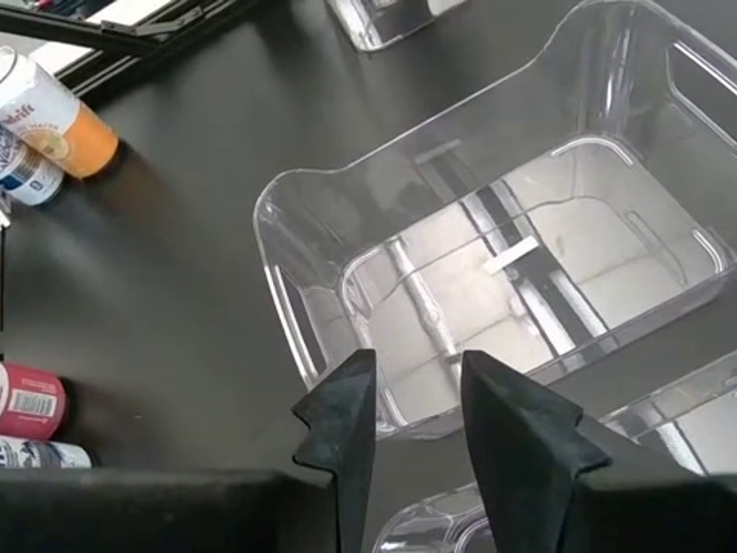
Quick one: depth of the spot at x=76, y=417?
16.3 inches
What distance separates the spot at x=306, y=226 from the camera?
13.2 inches
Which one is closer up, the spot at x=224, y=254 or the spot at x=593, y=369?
the spot at x=593, y=369
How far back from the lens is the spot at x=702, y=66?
10.0 inches
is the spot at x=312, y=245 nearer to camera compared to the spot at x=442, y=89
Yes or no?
yes
